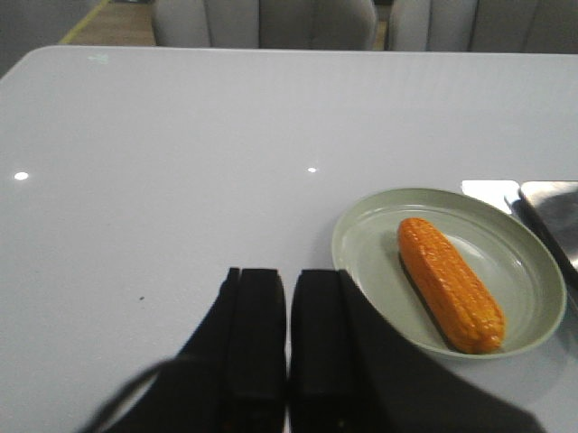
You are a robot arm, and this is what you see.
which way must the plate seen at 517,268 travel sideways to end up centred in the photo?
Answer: Left.
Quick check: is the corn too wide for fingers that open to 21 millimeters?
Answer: Yes.
